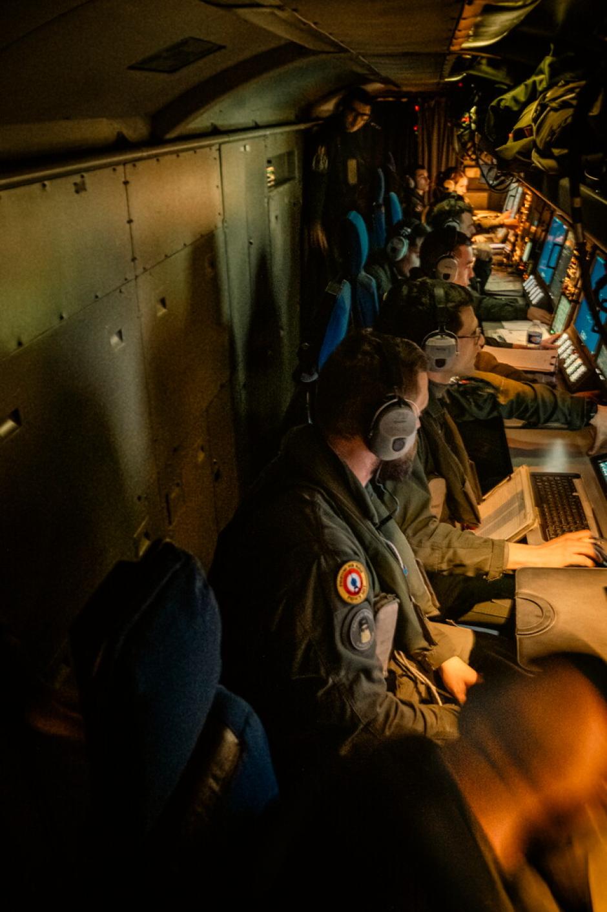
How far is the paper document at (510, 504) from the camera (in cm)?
256.2
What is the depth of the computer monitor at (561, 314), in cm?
433.6
